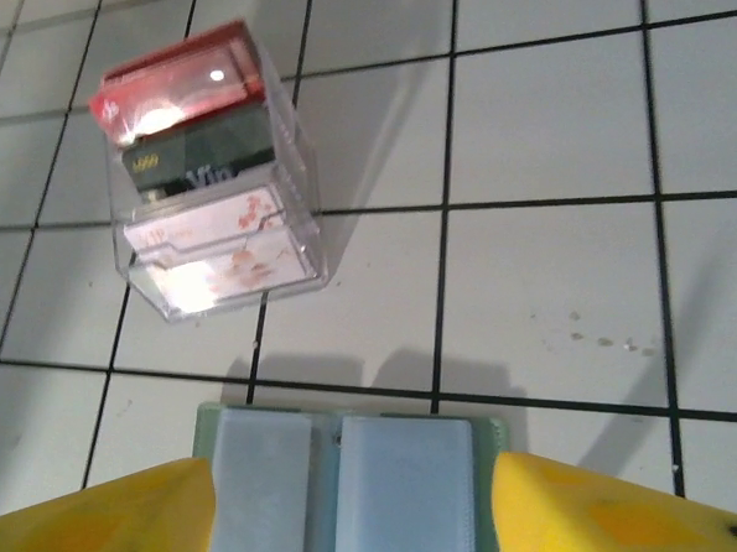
1. Where's the red VIP card located at (204, 74) relative to the claw, left or right? Reply in plain English.
Should be left.
2. How much more forward travel do the fingers need to be level with the red VIP card located at (204, 74), in millimeters? Reply in plain English.
Approximately 204 mm.
3. Given the wrist camera frame, should the end effector be moved up or down to point directly at the red VIP card located at (204, 74)? Reply in plain English.
The gripper should go up.
